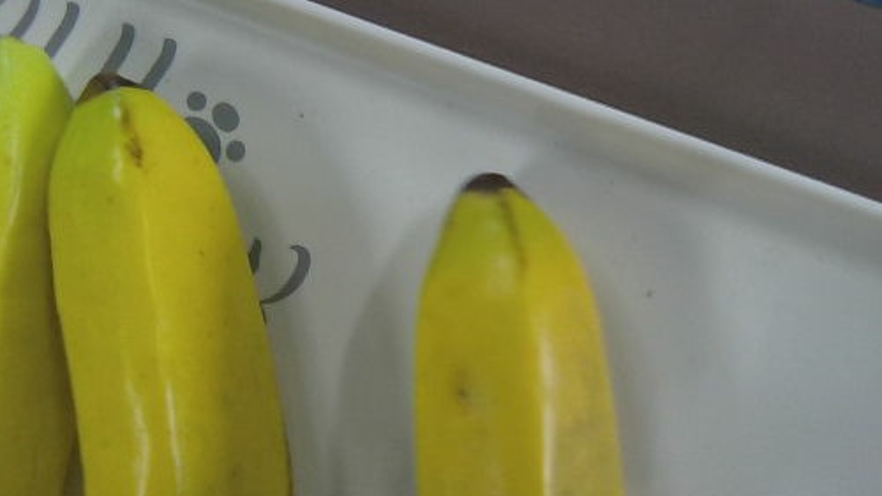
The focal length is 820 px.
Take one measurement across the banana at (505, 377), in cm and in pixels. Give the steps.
Real span ≈ 3.7 cm
Endpoints: (415, 382), (607, 373)
Span in pixels = √((607 - 415)² + (382 - 373)²) = 192 px
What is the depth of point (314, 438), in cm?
19.4
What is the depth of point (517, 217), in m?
0.160
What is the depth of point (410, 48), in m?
0.189
